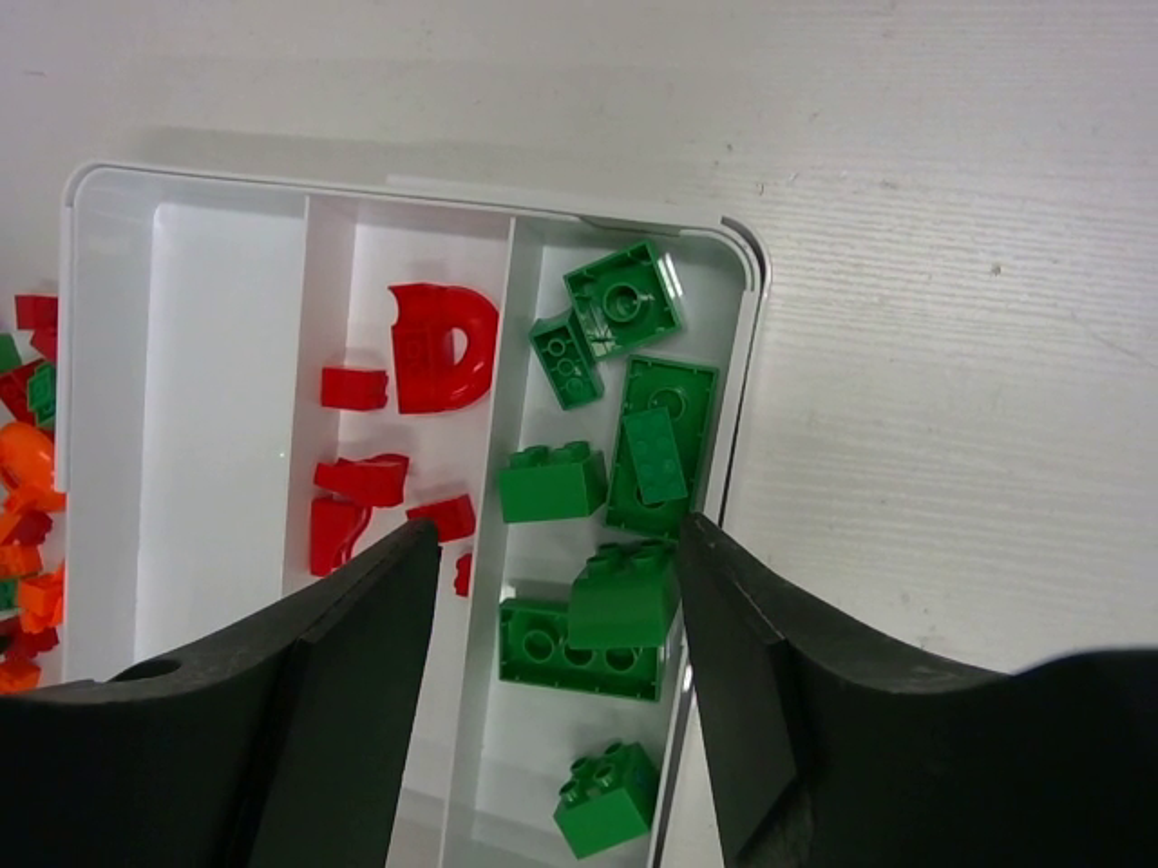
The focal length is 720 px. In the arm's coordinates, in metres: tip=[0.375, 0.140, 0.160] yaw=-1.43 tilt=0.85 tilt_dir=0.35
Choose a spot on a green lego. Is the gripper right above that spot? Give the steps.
Green lego: pixel (625, 293)
Spot straight below the gripper: (637, 480)
Gap right in the image ≈ -0.004 m
Gap up in the image ≈ 0.064 m
Image right, in the arm's axes = (cos(yaw), sin(yaw)) = (cos(-1.43), sin(-1.43)) = (0.140, -0.990)
Image up, in the arm's axes = (-sin(yaw), cos(yaw)) = (0.990, 0.140)
Move = gap right × image right + gap up × image up = -0.004 × (0.140, -0.990) + 0.064 × (0.990, 0.140) = (0.063, 0.013) m
Goal = tip + move = (0.375, 0.140) + (0.063, 0.013) = (0.438, 0.153) m
Length of the move = √(0.063² + 0.013²) = 0.064 m
Lined up (within 0.02 m)? 0.064 ≥ 0.02, so no
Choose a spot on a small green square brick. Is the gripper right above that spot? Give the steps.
Small green square brick: pixel (654, 451)
Spot straight below the gripper: (637, 480)
Gap right in the image ≈ 0.006 m
Gap up in the image ≈ 0.010 m
Image right, in the arm's axes = (cos(yaw), sin(yaw)) = (cos(-1.43), sin(-1.43)) = (0.140, -0.990)
Image up, in the arm's axes = (-sin(yaw), cos(yaw)) = (0.990, 0.140)
Move = gap right × image right + gap up × image up = 0.006 × (0.140, -0.990) + 0.010 × (0.990, 0.140) = (0.011, -0.005) m
Goal = tip + move = (0.375, 0.140) + (0.011, -0.005) = (0.386, 0.135) m
Length of the move = √(0.011² + (-0.005)²) = 0.012 m
Lined up (within 0.02 m)? 0.012 < 0.02, so yes
